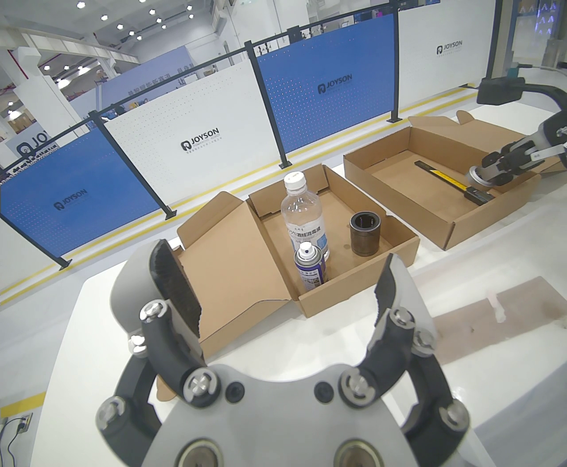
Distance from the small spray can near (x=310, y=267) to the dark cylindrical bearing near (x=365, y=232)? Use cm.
The 3D distance between the dark cylindrical bearing near (x=365, y=232) and the small spray can near (x=310, y=267) comes to 12 cm.

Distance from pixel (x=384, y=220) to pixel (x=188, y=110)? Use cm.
The 3D distance between pixel (x=188, y=110) and pixel (x=384, y=220) comes to 223 cm.

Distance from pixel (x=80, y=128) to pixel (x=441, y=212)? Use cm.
The 3D distance between pixel (x=441, y=212) and pixel (x=80, y=128) comes to 281 cm.

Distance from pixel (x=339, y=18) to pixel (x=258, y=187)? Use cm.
The 3D distance between pixel (x=258, y=187) and pixel (x=339, y=18) comes to 183 cm.

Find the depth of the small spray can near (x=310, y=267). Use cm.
The camera sees the small spray can near (x=310, y=267) at a depth of 31 cm.

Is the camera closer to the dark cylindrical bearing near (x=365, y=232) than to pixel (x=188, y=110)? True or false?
true

